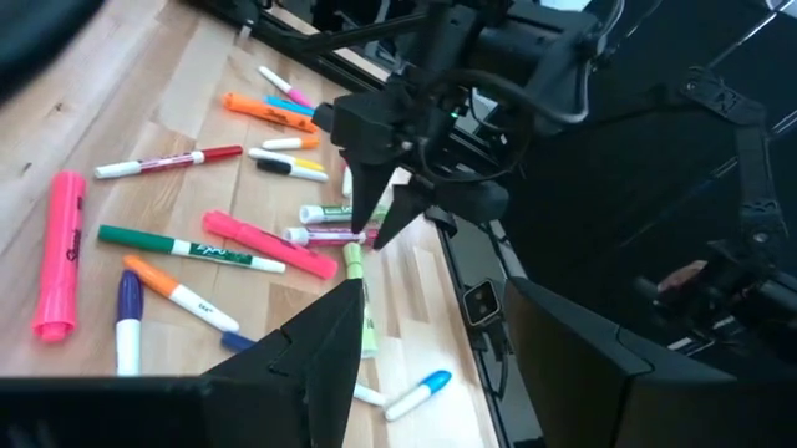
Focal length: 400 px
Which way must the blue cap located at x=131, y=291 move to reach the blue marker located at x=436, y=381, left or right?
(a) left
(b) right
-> (b)
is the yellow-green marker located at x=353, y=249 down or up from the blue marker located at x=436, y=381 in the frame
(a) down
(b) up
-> (b)
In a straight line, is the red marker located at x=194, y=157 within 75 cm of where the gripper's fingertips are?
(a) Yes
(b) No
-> (a)
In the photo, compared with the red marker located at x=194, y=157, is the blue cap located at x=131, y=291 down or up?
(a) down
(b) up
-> (a)
